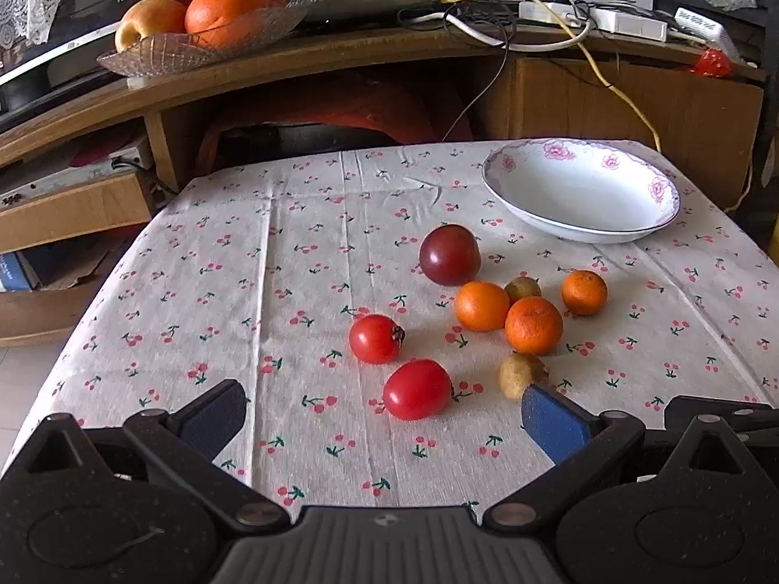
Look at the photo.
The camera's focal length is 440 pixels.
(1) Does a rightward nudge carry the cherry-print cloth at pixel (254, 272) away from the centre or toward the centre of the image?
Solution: Toward the centre
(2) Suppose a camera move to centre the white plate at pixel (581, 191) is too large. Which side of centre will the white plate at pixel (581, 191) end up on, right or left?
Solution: Left
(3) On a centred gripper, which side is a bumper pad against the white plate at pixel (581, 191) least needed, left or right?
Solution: Left
